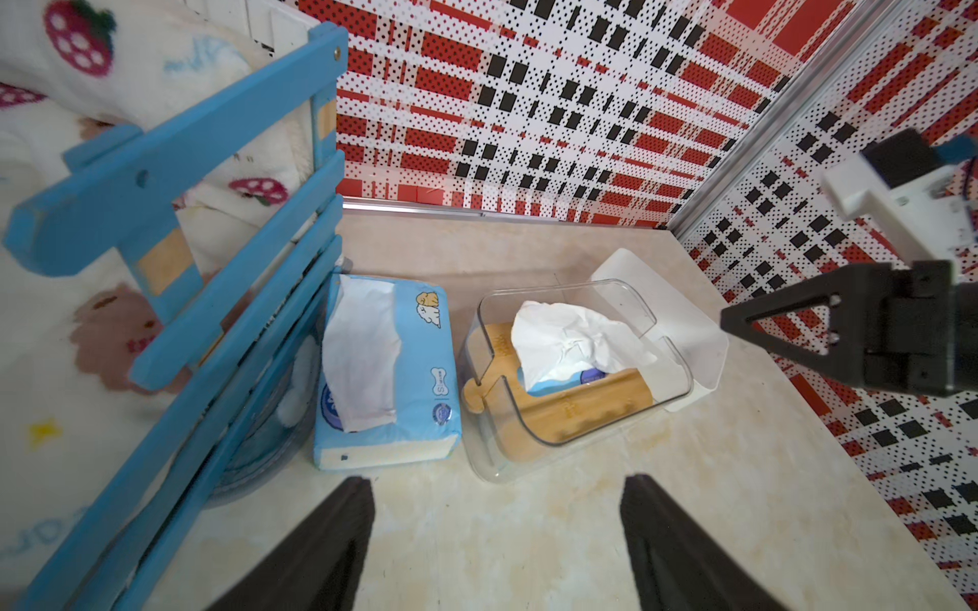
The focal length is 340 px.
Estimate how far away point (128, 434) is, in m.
0.159
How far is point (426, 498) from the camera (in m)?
0.269
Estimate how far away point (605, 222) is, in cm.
68.4
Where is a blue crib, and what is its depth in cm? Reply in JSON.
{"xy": [107, 209], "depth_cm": 9.5}
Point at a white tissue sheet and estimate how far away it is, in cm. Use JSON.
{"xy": [361, 340], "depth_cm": 25.7}
